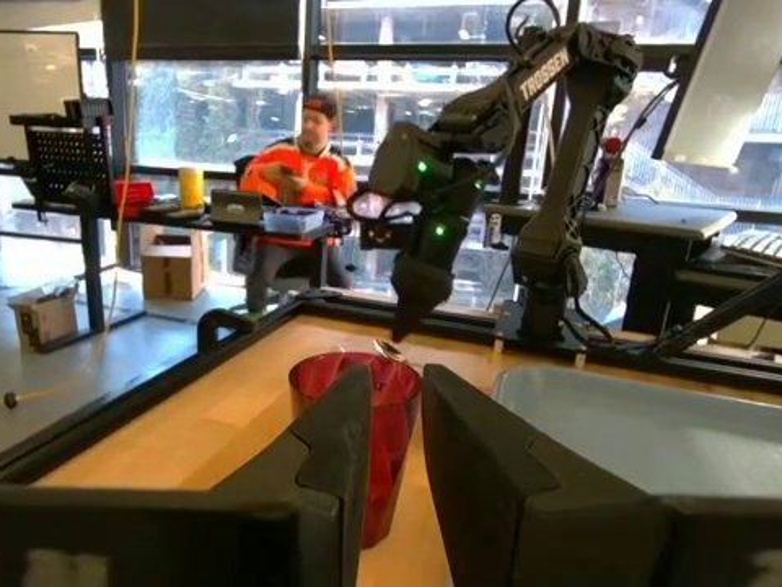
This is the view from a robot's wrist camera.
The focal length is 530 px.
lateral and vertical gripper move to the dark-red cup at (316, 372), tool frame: left by 3.2 cm and down by 12.5 cm
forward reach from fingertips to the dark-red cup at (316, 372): 24.3 cm
